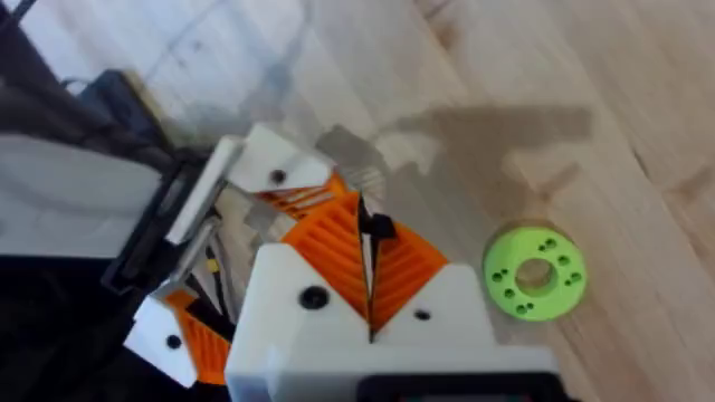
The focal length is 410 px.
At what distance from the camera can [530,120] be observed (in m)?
0.371

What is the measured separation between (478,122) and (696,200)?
20.0cm

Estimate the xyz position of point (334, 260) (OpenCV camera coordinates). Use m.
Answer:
(-0.011, 0.026, 0.160)

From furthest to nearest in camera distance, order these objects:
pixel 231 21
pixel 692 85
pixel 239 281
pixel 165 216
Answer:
pixel 239 281 > pixel 231 21 > pixel 692 85 > pixel 165 216

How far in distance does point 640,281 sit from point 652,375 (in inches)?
3.77

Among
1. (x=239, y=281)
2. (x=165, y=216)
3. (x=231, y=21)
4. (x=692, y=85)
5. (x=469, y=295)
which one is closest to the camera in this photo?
(x=469, y=295)

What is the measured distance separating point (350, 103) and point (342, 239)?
0.253 metres

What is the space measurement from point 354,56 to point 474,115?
0.412ft

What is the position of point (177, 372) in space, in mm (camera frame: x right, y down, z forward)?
(-119, 114, 263)

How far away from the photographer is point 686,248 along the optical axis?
366 mm

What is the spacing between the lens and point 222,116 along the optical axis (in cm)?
42.2

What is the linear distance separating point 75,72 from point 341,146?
304mm

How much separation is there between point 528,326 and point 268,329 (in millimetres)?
353

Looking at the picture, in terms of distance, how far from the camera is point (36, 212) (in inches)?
7.40

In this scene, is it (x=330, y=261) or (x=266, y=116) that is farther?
(x=266, y=116)

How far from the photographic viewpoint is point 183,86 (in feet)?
1.390

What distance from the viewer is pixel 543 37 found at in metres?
0.358

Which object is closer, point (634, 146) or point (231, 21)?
point (634, 146)

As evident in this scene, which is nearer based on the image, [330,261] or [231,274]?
[330,261]

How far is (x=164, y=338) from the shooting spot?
26.1cm

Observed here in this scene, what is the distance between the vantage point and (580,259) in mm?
365

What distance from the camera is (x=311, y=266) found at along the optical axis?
151 mm

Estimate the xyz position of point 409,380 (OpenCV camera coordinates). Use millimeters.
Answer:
(11, 45, 99)
